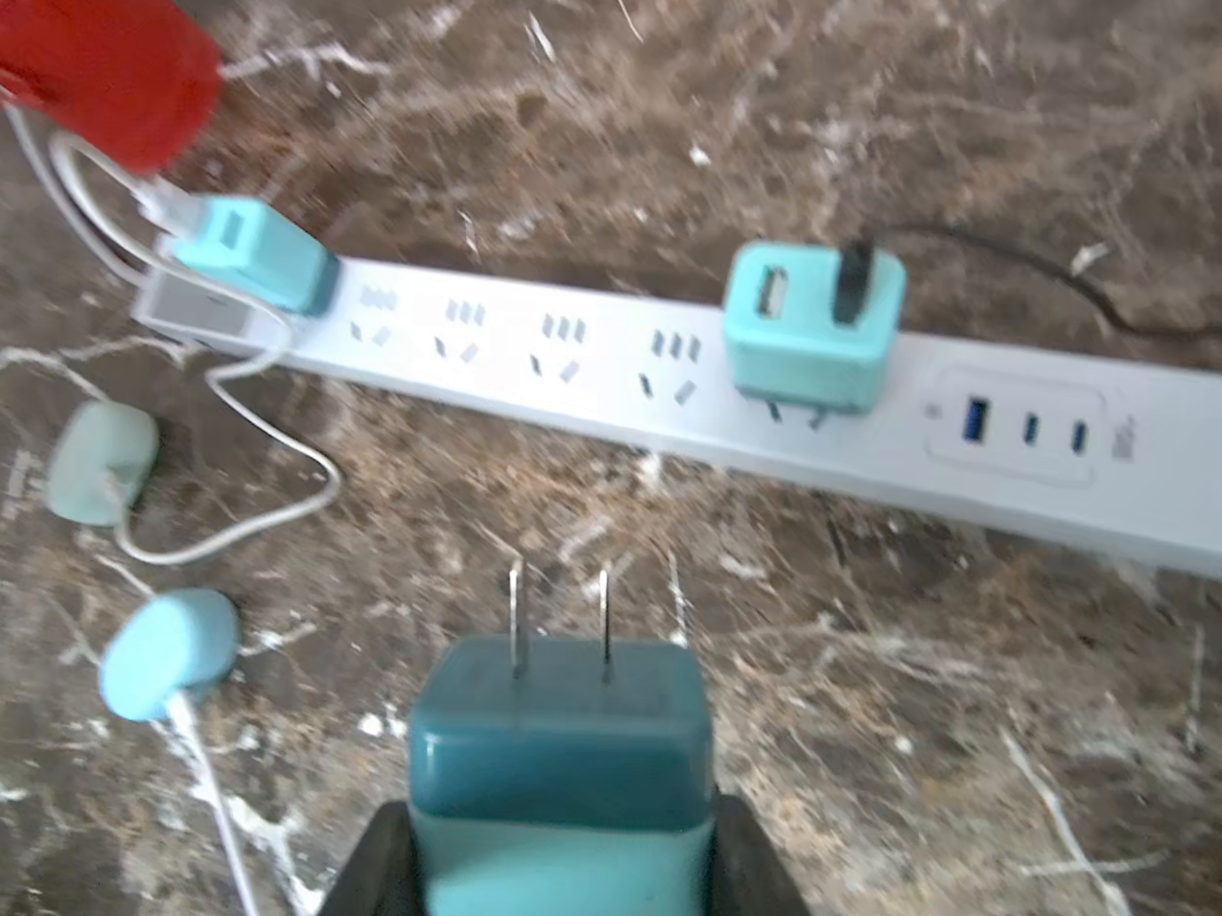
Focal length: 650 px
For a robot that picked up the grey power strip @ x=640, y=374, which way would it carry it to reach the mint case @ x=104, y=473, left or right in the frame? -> left
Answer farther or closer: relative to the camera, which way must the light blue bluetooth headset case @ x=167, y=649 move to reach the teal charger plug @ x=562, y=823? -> closer
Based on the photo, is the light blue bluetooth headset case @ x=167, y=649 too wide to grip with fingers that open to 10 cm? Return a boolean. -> False
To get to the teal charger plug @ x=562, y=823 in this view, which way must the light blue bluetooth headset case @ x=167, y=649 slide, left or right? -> right
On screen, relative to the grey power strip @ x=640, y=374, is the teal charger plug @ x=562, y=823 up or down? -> down
